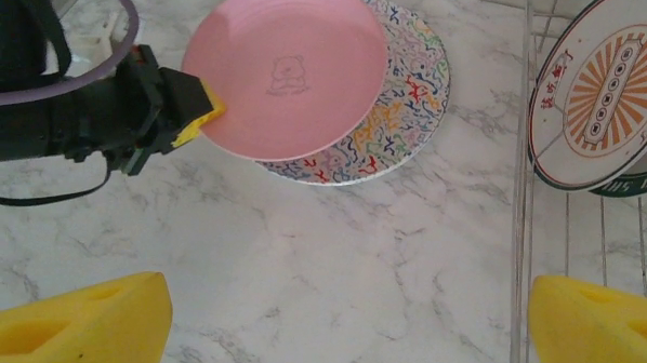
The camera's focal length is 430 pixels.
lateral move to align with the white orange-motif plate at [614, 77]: Right by 21.4 cm
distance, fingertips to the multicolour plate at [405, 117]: 36.4 cm
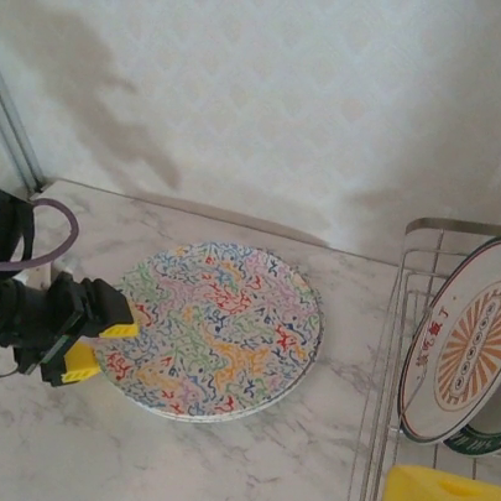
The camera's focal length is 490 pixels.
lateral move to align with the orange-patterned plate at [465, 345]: Right by 22.7 cm
